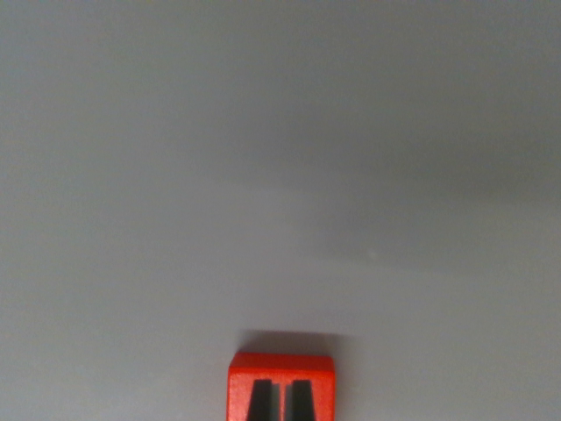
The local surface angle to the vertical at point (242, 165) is 90°.
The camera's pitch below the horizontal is 87°.
